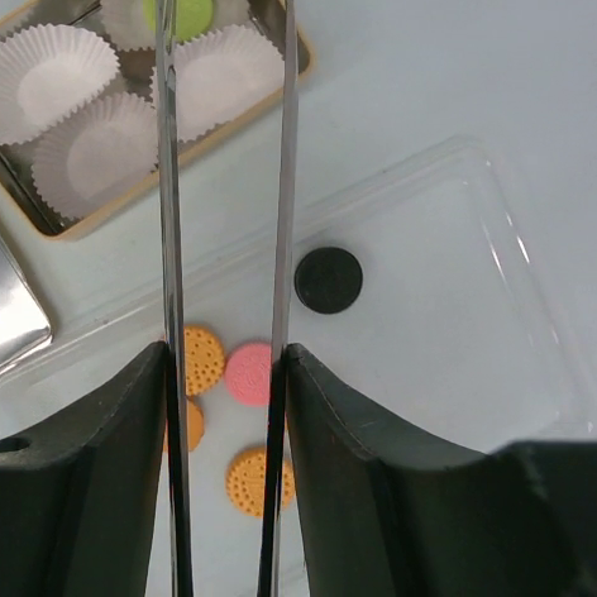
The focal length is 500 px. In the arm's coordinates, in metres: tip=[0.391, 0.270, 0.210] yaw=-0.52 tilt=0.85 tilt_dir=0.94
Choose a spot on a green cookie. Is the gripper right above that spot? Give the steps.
Green cookie: at (181, 9)
Where the gripper would land: (196, 310)
Gap right in the image ≈ -0.008 m
Gap up in the image ≈ 0.191 m
Image right, in the arm's axes = (cos(yaw), sin(yaw)) = (cos(-0.52), sin(-0.52)) = (0.868, -0.497)
Image up, in the arm's axes = (-sin(yaw), cos(yaw)) = (0.497, 0.868)
Move = gap right · image right + gap up · image up = -0.008 · (0.868, -0.497) + 0.191 · (0.497, 0.868) = (0.088, 0.170) m
Goal = tip + move = (0.391, 0.270) + (0.088, 0.170) = (0.479, 0.440) m
Distance to move = √(0.088² + 0.170²) = 0.191 m
Lined up (within 0.02 m)? 0.191 ≥ 0.02, so no
